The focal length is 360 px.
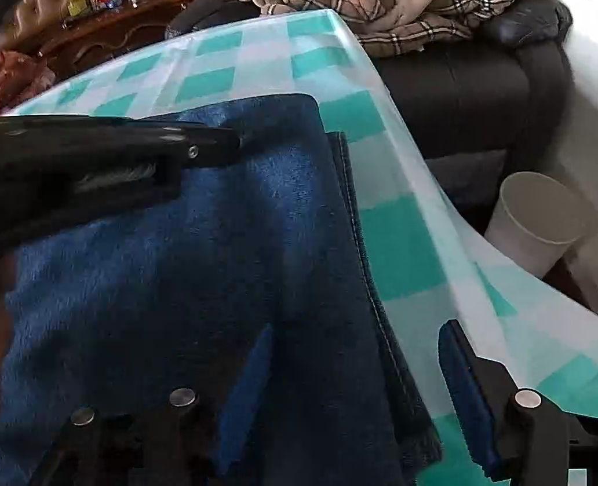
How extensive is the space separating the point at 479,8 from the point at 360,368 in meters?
0.726

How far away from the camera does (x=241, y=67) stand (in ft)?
0.986

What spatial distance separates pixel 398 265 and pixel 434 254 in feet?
0.058

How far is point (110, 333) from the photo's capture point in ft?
0.391

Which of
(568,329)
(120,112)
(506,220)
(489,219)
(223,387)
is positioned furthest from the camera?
(489,219)

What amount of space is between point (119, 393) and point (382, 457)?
89mm

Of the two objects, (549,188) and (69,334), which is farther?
(549,188)

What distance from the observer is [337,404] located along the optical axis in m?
0.095

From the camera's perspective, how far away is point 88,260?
0.140 meters

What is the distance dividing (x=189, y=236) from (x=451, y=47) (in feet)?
2.157

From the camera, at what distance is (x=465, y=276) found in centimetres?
14.0

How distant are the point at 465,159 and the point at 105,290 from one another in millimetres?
711

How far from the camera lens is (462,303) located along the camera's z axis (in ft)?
0.435

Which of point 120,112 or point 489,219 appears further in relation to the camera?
point 489,219

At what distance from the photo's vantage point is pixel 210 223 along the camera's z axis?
0.140 metres

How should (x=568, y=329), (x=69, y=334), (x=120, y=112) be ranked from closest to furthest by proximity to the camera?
(x=69, y=334)
(x=568, y=329)
(x=120, y=112)

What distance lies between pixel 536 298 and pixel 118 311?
0.242 m

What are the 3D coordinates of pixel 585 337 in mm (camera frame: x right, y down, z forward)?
(169, 59, 158)

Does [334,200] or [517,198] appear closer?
[334,200]

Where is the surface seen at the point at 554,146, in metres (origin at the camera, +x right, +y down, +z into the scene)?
(0.616, -0.242, 0.688)

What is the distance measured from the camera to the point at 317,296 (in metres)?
0.116

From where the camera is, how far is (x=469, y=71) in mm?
552

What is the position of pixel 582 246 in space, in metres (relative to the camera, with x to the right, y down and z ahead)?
(0.670, 0.009, 0.657)
